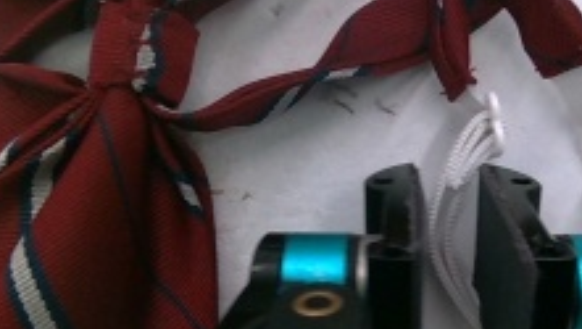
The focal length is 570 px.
Distance of the surface at [404, 98] from the lens?
1. 400 mm
2. 755 mm
3. 212 mm
4. 112 mm
4
camera to the surface at [396, 35] distance pls
1. 107 mm
2. 72 mm
3. 157 mm
1
Let me know whether the surface at [43, 88] is farther from the camera than 50 mm.
1. Yes
2. No
1
Which of these is closer to the viewer: the surface at [56, 243] or the surface at [570, 296]?
1. the surface at [570, 296]
2. the surface at [56, 243]
1
What's the distance to the surface at [1, 201] from the camera position?
1. 104 mm
2. 47 mm
1
Give the depth of the surface at [117, 30] relative to the camera.
1. 66 mm
2. 103 mm
3. 42 mm
2
